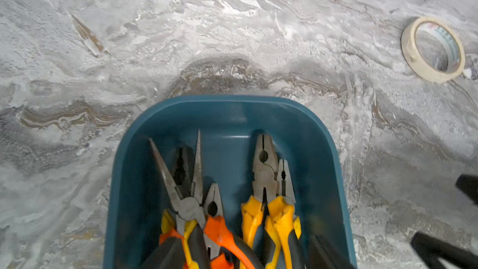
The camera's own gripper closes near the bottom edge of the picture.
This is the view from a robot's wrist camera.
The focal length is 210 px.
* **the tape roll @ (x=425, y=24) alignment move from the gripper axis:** 267 millimeters to the right; 79 millimeters up
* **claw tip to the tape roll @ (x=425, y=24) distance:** 398 millimeters
